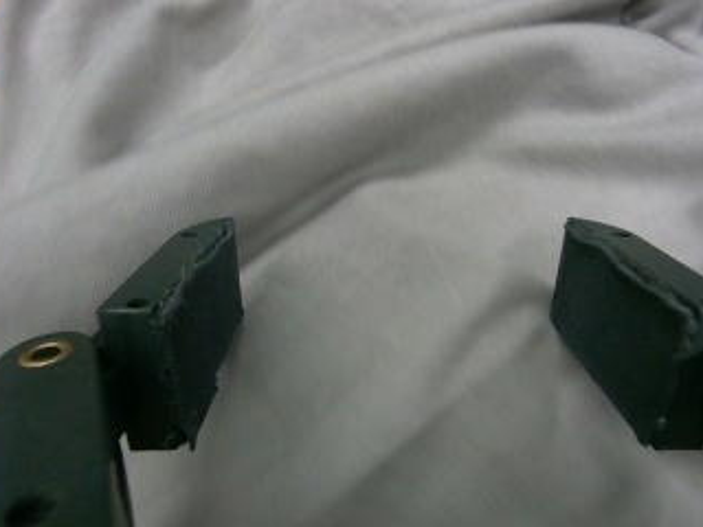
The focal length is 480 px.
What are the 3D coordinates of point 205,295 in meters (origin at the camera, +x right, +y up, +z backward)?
(-0.027, -0.006, -0.090)

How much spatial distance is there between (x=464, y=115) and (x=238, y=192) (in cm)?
7.8

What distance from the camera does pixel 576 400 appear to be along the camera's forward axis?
0.378ft

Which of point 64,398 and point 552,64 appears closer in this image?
point 64,398

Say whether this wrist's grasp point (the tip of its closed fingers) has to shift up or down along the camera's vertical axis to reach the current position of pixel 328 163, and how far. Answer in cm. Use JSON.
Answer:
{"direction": "up", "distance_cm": 3.4}

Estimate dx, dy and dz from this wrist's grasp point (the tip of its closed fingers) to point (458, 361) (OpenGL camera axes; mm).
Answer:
(16, -25, -19)

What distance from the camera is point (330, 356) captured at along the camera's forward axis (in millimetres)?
132

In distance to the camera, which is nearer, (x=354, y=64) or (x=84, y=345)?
(x=84, y=345)

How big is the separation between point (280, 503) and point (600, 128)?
149 mm

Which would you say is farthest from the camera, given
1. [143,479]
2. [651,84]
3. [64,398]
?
[651,84]

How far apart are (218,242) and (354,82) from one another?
0.275 ft

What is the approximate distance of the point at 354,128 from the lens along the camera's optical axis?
0.496 ft

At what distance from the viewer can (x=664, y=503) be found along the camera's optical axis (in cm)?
9.8

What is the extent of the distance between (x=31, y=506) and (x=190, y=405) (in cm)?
3.4

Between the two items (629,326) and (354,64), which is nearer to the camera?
(629,326)

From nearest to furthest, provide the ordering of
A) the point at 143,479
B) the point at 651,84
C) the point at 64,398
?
the point at 64,398 < the point at 143,479 < the point at 651,84

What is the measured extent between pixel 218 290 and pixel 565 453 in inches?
3.73

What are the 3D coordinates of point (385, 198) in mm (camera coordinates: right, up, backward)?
(11, 21, -154)

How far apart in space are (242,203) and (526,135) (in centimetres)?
9.5

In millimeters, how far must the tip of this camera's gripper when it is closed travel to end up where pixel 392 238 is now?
37

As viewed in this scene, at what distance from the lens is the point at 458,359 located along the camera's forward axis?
0.428ft

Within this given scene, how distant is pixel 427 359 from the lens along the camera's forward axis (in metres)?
0.129

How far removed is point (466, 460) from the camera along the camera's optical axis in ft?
0.395

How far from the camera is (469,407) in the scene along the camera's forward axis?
0.411 ft

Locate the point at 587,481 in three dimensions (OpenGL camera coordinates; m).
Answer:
(0.058, -0.054, -0.115)

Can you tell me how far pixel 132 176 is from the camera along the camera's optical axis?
5.81 inches

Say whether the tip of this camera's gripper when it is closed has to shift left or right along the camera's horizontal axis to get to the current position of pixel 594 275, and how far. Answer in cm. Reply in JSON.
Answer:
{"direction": "right", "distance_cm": 3.5}
